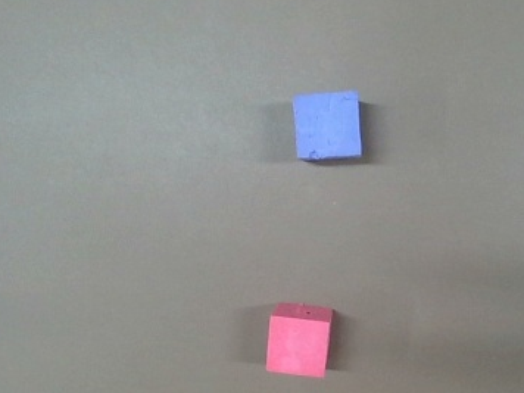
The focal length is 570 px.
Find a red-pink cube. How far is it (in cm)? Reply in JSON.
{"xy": [302, 340], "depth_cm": 57.5}
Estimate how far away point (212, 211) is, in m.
0.614
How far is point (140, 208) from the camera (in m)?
0.616
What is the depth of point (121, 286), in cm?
63.1
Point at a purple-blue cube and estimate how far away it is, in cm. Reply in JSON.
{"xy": [327, 124], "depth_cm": 53.8}
